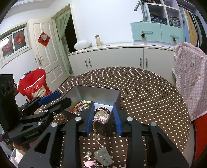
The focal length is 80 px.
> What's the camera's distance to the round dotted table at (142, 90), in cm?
25.5 centimeters
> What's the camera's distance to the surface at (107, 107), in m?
0.220 meters
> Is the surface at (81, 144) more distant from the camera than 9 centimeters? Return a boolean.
true
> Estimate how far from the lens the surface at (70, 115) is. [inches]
6.2 inches
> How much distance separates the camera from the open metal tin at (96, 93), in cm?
21.7 centimeters
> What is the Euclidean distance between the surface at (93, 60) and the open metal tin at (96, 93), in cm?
92.2 centimeters
